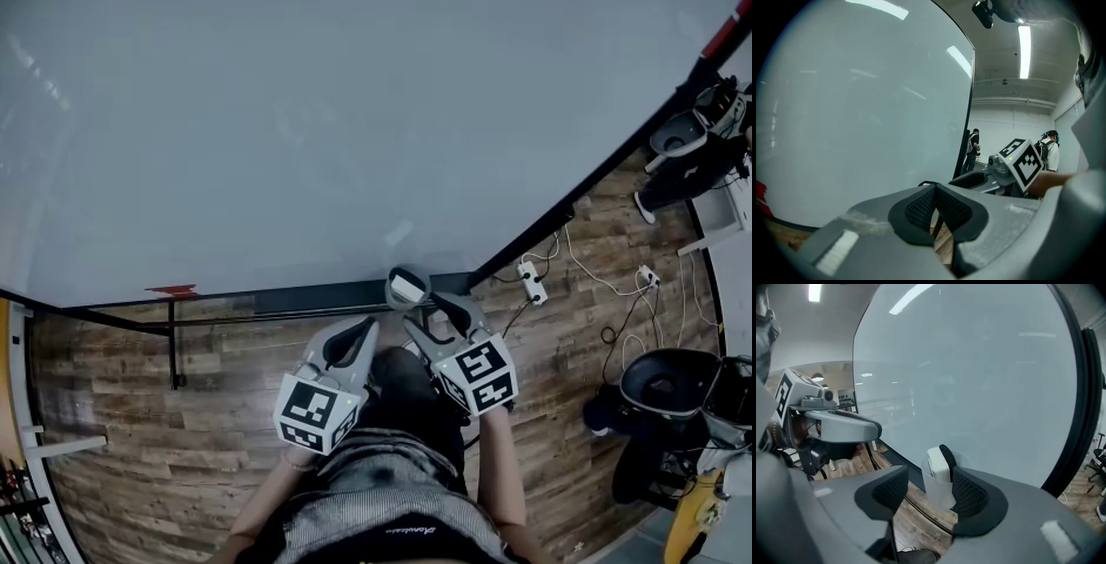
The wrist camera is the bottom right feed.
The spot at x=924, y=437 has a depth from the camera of 8.4 inches.
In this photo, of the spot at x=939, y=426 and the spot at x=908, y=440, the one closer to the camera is the spot at x=939, y=426.
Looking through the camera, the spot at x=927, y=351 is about 5.7 inches away.
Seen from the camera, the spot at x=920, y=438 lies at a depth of 8.8 inches.
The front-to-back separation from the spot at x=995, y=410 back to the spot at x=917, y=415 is 4.0 inches.
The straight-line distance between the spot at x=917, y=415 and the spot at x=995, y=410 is 6.0 inches.
